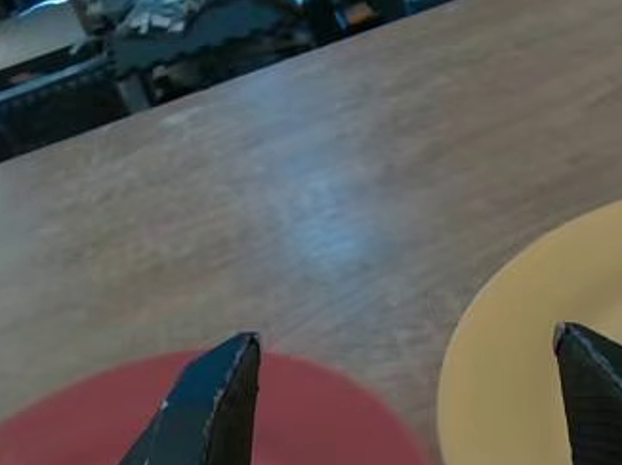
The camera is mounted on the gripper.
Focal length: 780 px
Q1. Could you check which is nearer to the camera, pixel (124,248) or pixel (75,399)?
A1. pixel (75,399)

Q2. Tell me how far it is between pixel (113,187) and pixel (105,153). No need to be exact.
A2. 0.05 metres

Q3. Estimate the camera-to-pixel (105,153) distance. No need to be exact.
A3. 0.54 metres

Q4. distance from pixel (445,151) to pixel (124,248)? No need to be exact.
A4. 0.18 metres

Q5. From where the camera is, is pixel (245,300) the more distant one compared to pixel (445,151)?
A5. no

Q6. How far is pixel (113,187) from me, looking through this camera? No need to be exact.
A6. 0.50 metres

